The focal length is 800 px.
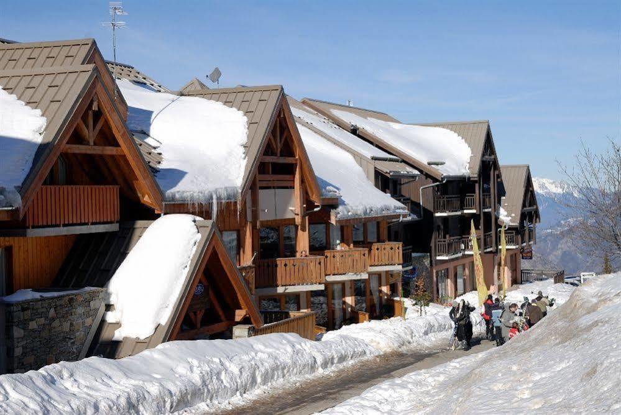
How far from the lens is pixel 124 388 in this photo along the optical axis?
14156mm

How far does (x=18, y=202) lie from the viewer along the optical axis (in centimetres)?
1555

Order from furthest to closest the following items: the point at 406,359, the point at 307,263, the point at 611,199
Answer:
1. the point at 611,199
2. the point at 307,263
3. the point at 406,359

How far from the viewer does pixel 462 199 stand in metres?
49.1

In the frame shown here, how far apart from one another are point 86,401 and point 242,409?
3.73 metres

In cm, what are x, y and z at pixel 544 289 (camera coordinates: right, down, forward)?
(1471, 513, 5034)

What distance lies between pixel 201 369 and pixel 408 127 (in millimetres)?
40680

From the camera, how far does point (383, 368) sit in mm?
21906

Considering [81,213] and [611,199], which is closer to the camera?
[81,213]

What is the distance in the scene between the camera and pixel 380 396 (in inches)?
625

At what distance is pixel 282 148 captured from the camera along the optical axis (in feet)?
92.7

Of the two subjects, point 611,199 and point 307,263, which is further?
point 611,199

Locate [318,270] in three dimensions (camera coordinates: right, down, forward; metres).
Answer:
(0.29, 2.23, 28.34)

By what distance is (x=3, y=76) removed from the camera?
1969 centimetres

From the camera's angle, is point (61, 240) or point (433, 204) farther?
point (433, 204)

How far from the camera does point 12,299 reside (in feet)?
54.0

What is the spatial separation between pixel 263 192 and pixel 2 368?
12.5m

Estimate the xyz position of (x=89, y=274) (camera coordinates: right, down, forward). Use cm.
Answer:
(-523, 158, 1900)

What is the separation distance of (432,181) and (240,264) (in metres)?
21.3

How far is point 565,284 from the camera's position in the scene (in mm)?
53219

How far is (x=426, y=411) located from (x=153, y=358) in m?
5.69

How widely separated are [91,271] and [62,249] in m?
1.30

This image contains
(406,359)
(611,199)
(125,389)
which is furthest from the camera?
(611,199)
